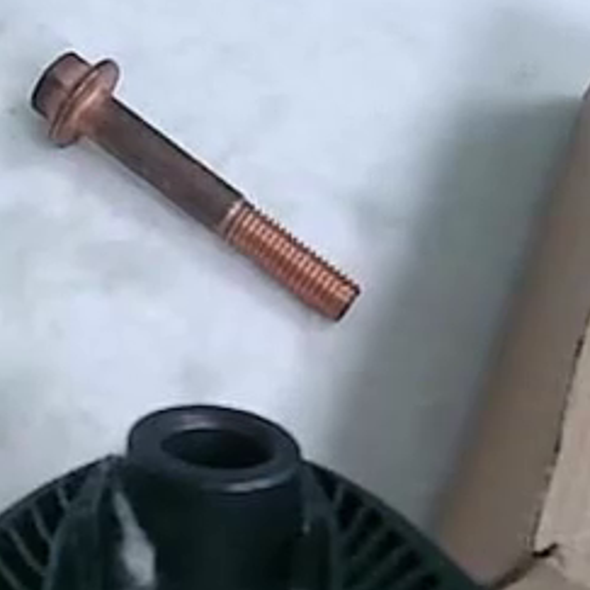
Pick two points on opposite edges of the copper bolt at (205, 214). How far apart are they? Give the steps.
Real size ≈ 6.5 cm
Edge pixels: (47, 68), (299, 300)
Size in the image = √((299 − 47)² + (300 − 68)²) = 343 px
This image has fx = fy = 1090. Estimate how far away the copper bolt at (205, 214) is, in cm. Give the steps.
Distance from the camera = focal length × real size / size in the image = 1090 × 6.5 / 343 = 20.7 cm
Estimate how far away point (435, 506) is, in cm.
19.4
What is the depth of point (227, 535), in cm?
10.8
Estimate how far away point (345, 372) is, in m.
0.205
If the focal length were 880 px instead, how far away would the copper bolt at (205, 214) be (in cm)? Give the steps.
Distance from the camera = focal length × real size / size in the image = 880 × 6.5 / 343 = 16.7 cm
